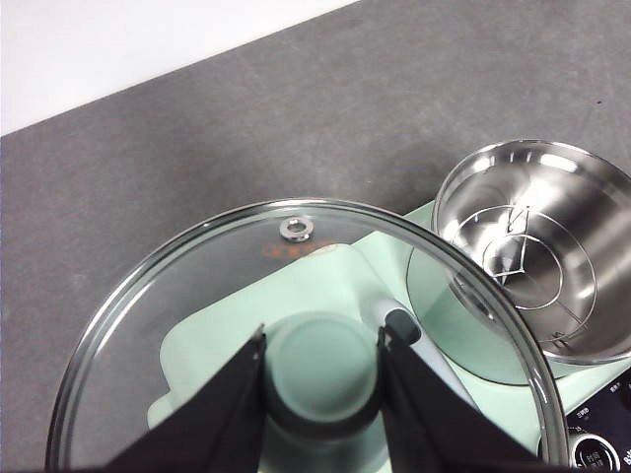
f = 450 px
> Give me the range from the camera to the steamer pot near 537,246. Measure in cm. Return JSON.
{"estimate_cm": 36.1}
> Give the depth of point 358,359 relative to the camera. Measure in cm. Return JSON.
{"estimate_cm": 10.7}
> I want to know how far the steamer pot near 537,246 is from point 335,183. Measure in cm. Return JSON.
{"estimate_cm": 20.1}
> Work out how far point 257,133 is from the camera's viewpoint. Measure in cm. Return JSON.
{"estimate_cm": 49.2}
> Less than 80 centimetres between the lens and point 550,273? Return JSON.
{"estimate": true}
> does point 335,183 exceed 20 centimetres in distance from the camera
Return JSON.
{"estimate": true}
